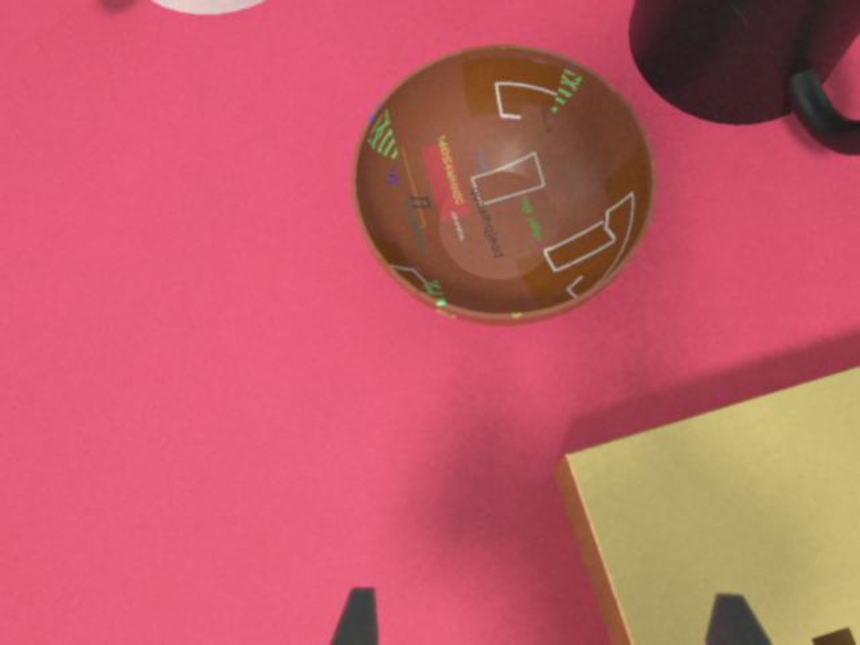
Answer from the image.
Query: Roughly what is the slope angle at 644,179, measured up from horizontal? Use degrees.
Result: 82
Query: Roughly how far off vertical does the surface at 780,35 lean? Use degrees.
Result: 0
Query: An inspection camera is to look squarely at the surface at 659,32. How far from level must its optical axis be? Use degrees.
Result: 0
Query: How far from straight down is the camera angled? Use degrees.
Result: 18
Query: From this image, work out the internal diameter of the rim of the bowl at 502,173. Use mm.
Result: 82
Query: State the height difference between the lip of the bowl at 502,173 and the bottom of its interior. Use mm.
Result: 33
